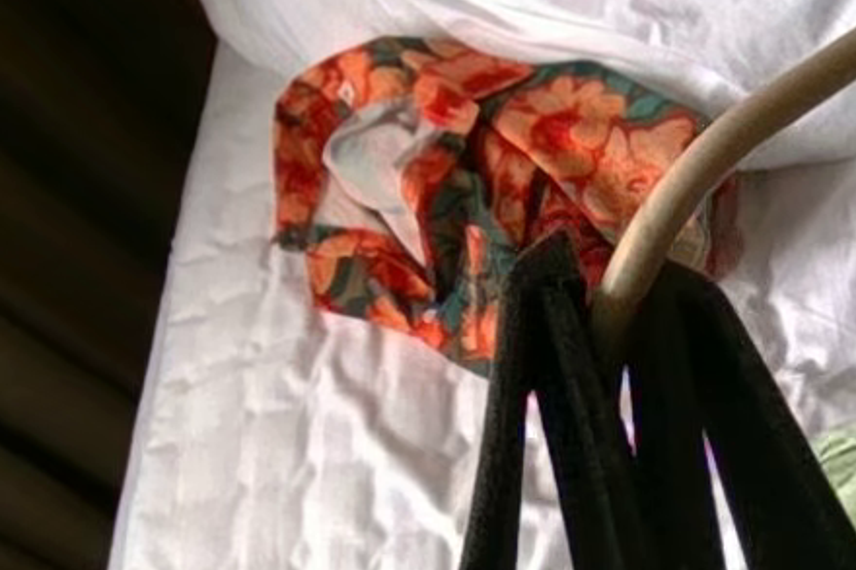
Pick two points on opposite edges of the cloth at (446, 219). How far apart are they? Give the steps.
Real size ≈ 22.3 cm
Edge pixels: (400, 331), (511, 61)
Size in the image = √((511 − 400)² + (331 − 61)²) = 292 px
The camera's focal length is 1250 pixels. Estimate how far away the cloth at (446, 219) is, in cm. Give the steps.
Depth = focal length × real size ÷ size in the image = 1250 × 22.3 ÷ 292 = 95.5 cm
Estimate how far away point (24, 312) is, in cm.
171.5
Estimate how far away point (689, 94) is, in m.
0.867
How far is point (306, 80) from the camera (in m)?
1.092
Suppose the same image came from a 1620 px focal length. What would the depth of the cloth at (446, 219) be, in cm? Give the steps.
Depth = focal length × real size ÷ size in the image = 1620 × 22.3 ÷ 292 = 123.7 cm
